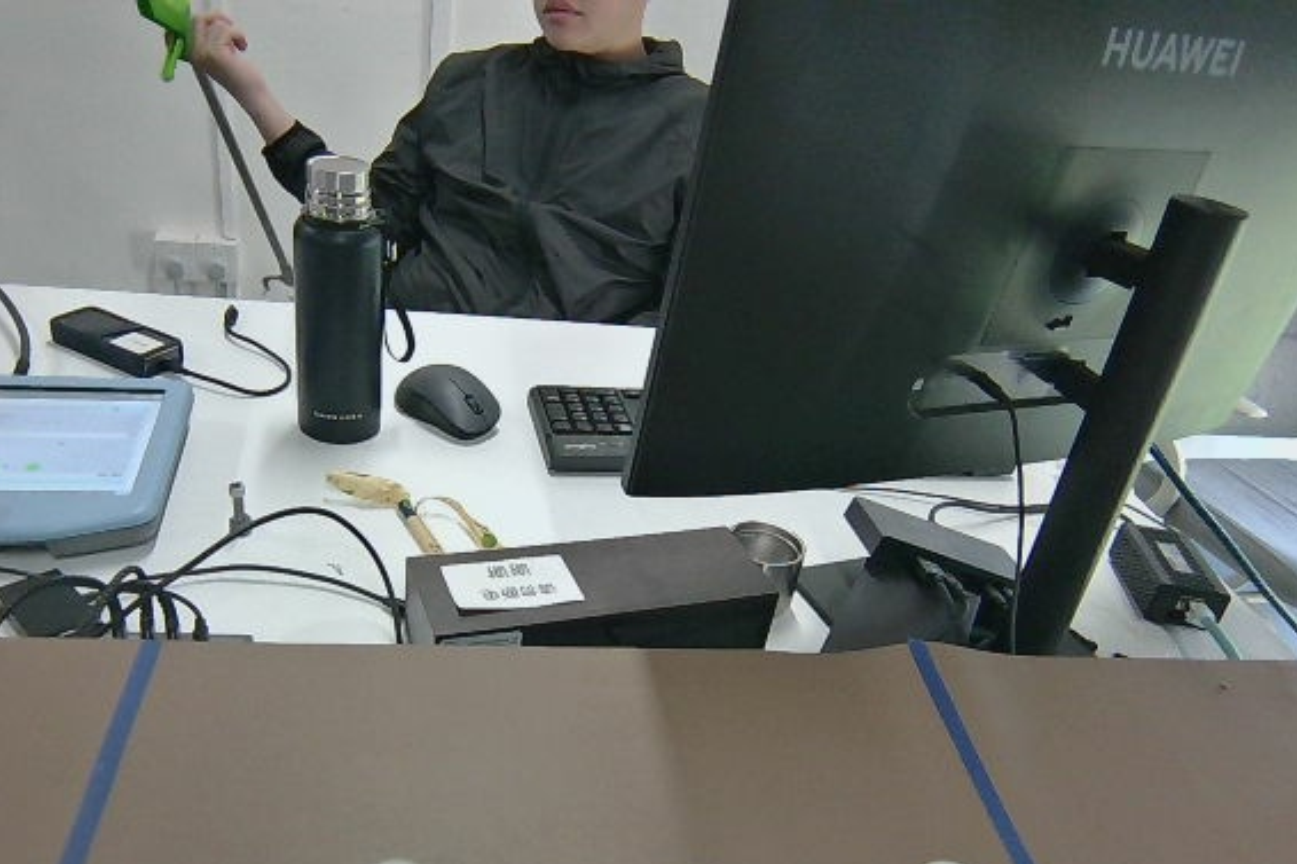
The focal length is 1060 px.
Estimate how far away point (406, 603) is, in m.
0.671
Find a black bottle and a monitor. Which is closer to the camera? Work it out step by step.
Black bottle: pixel (335, 234), depth ≈ 81.0 cm
Monitor: pixel (915, 170), depth ≈ 54.6 cm
Compare the depths: 54.6 < 81.0
Closer: monitor
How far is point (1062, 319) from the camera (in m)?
0.650
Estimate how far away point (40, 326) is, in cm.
101.2
